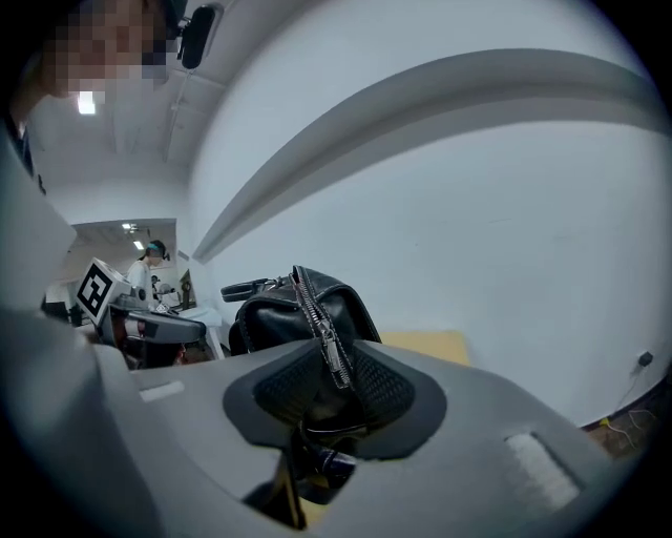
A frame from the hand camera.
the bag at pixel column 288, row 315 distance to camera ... 12 centimetres
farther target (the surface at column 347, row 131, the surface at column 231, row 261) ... the surface at column 231, row 261
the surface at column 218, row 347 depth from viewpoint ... 116 centimetres
